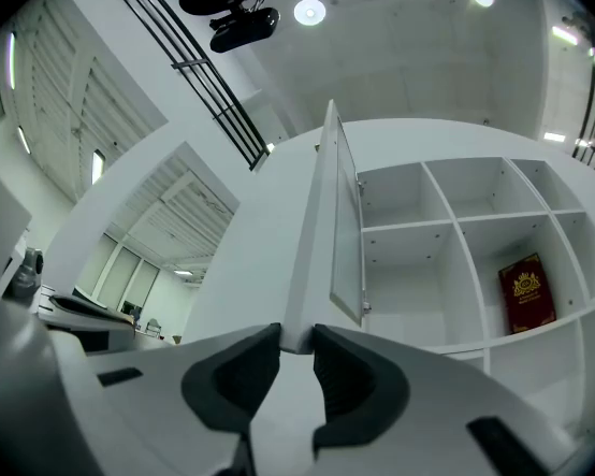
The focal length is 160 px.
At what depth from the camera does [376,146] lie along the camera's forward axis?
1.216m

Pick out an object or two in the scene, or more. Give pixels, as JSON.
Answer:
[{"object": "cabinet door", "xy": [327, 228]}]

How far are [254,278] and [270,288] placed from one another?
150 millimetres

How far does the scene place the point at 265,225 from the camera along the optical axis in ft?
3.880

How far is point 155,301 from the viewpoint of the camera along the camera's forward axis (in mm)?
4721

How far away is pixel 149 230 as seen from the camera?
3039 millimetres

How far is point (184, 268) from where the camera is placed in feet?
15.003

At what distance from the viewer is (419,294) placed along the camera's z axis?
0.476m

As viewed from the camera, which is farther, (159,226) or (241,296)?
(159,226)

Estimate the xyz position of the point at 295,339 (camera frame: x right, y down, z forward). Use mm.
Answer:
(-1, 66, 96)

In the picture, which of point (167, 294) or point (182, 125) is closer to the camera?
point (182, 125)

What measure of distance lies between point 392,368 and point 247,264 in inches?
40.78

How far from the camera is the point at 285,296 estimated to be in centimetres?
75.0

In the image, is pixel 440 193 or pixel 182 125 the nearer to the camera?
pixel 440 193

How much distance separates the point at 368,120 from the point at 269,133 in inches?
110.29

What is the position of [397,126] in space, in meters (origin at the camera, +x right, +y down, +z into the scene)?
(1.003, -1.128, 1.301)

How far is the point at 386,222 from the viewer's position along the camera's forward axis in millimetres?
709

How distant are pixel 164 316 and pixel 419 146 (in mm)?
8122
